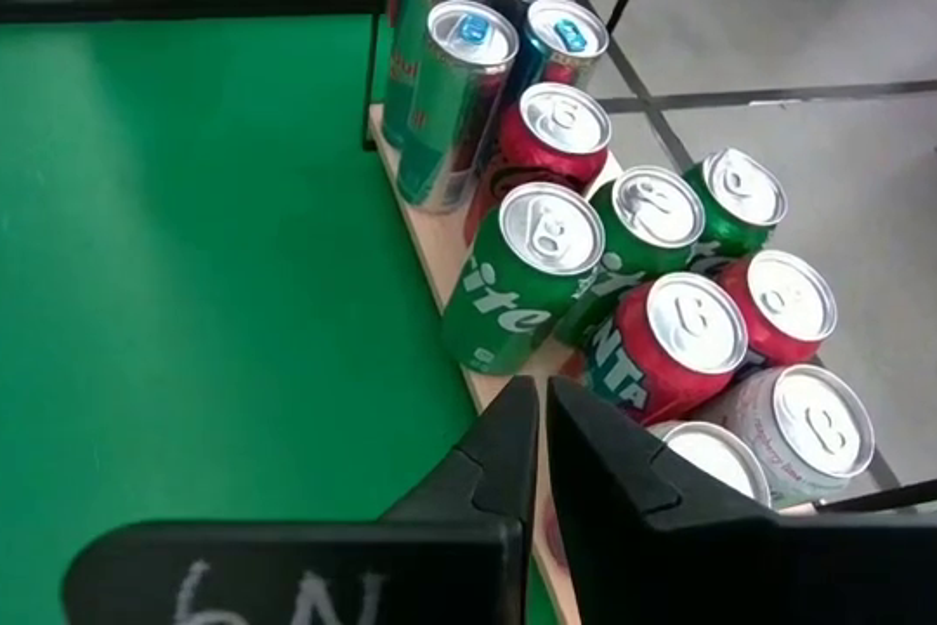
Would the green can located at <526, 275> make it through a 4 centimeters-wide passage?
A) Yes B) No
B)
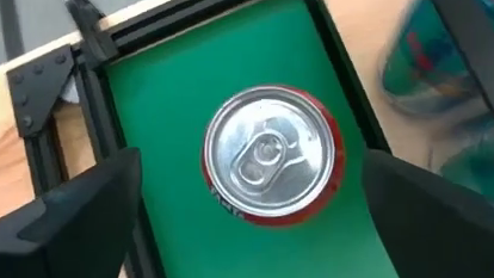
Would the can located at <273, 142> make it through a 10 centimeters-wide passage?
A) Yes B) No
A)
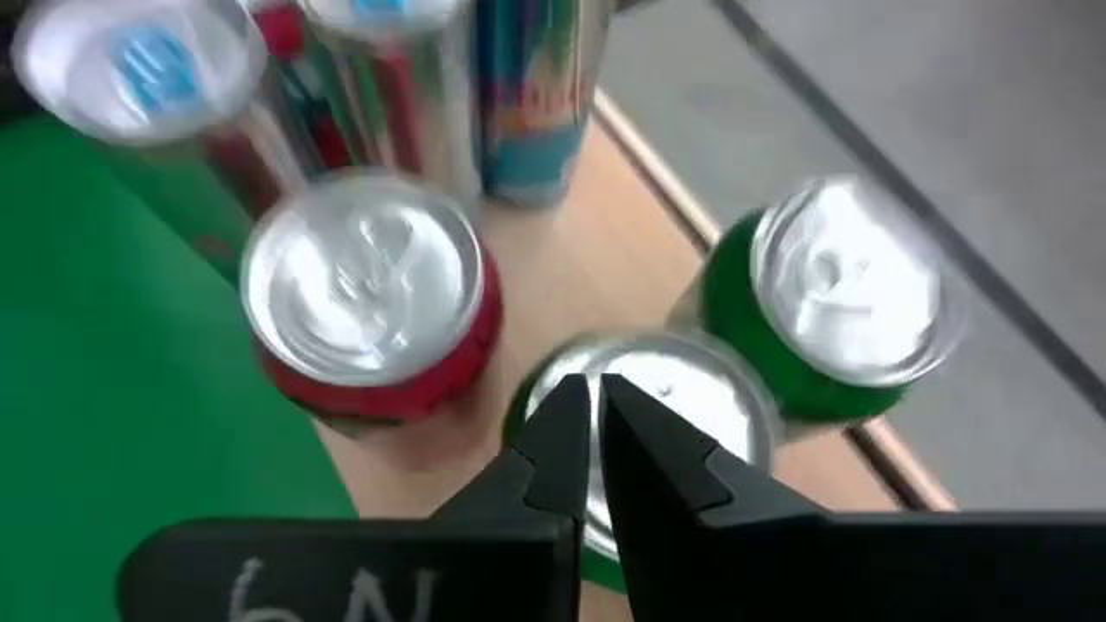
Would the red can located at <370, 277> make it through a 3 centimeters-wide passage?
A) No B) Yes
A)
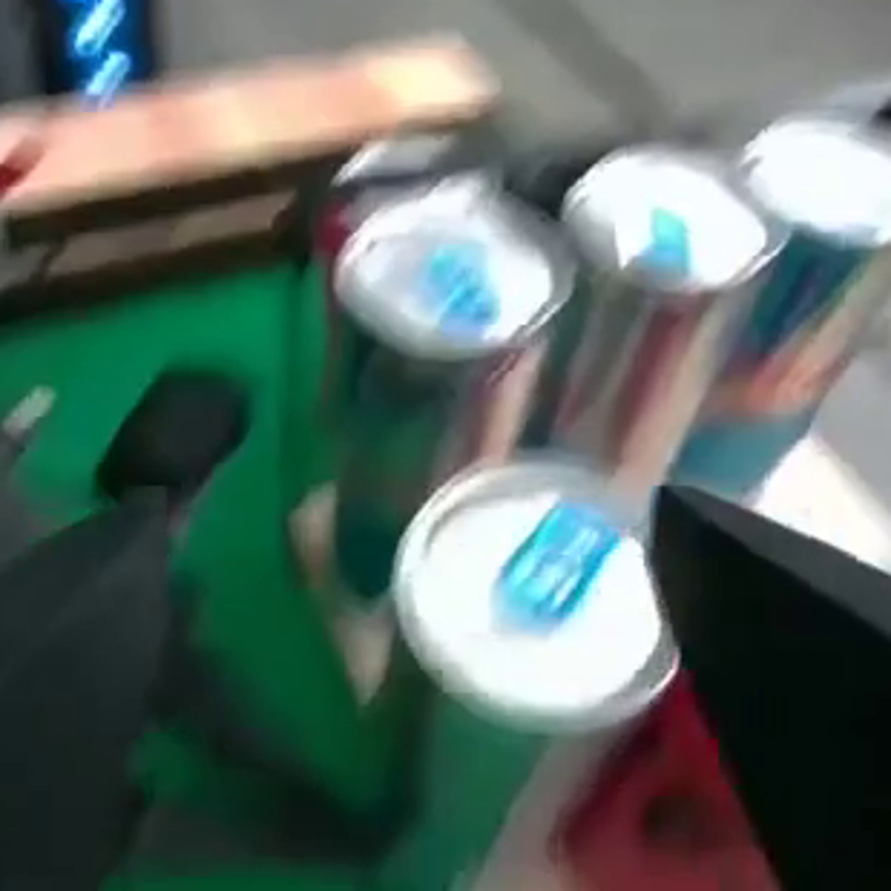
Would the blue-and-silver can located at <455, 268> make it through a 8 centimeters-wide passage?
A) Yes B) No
A)
